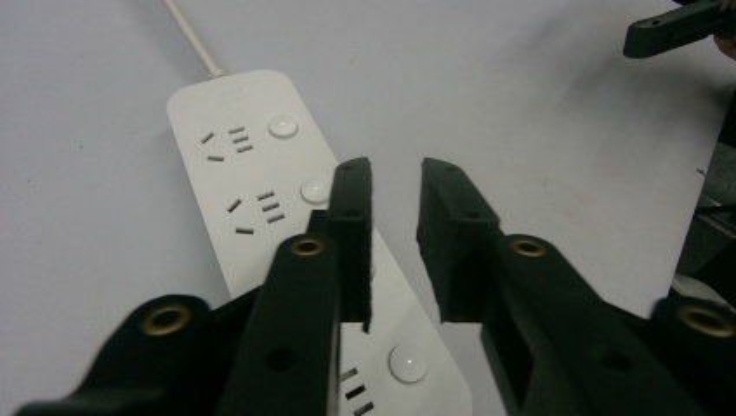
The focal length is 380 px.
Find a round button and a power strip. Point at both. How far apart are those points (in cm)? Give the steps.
Round button: at (407, 359), depth ≈ 14.2 cm
Power strip: at (256, 153), depth ≈ 18.5 cm
Difference across the image ≈ 10.9 cm
Depth difference = 18.5 - 14.2 = 4.3 cm
Straight-line distance = sqrt(difference across the image^2 + depth difference^2) = sqrt(10.9^2 + 4.3^2) = 11.7 cm
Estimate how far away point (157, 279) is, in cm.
17.7
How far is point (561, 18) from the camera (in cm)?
34.1
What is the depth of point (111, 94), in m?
0.233
